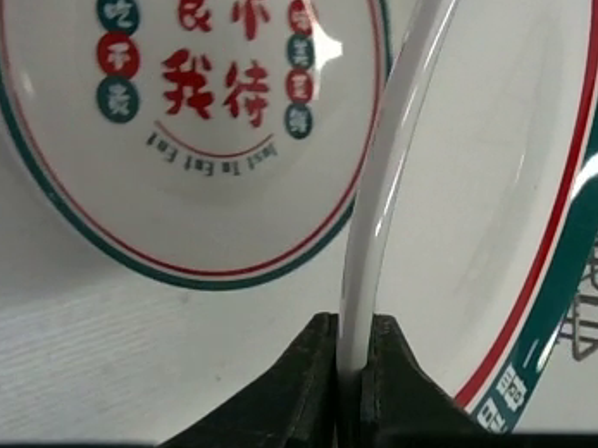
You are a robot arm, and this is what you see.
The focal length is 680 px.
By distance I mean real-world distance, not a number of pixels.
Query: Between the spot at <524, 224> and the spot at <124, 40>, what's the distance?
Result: 6.5 in
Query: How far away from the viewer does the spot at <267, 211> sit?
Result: 12.7 in
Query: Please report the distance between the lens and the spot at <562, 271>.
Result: 9.8 in
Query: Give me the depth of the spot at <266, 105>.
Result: 12.6 in
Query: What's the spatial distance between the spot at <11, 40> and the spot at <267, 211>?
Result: 5.0 in
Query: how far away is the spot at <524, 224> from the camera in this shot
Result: 9.0 in
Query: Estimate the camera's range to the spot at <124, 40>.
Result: 10.6 in
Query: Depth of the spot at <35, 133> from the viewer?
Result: 10.0 in
